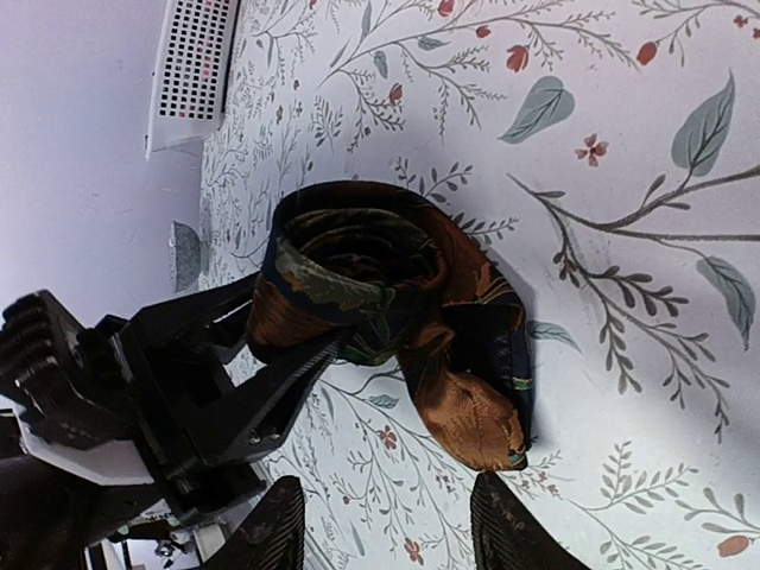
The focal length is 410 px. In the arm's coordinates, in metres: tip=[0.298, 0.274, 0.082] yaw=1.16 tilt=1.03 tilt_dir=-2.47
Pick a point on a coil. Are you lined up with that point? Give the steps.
Coil: pixel (356, 266)
Spot straight below the gripper: (548, 420)
Offset right in the image ≈ -0.070 m
Offset up in the image ≈ 0.057 m
Image right, in the arm's axes = (cos(yaw), sin(yaw)) = (cos(1.16), sin(1.16)) = (0.399, 0.917)
Image up, in the arm's axes = (-sin(yaw), cos(yaw)) = (-0.917, 0.399)
Move = offset right × image right + offset up × image up = -0.070 × (0.399, 0.917) + 0.057 × (-0.917, 0.399) = (-0.080, -0.041) m
Goal = tip + move = (0.298, 0.274) + (-0.080, -0.041) = (0.218, 0.233) m
Distance to move = √((-0.080)² + (-0.041)²) = 0.090 m
Lined up (within 0.02 m)? 0.090 ≥ 0.02, so no
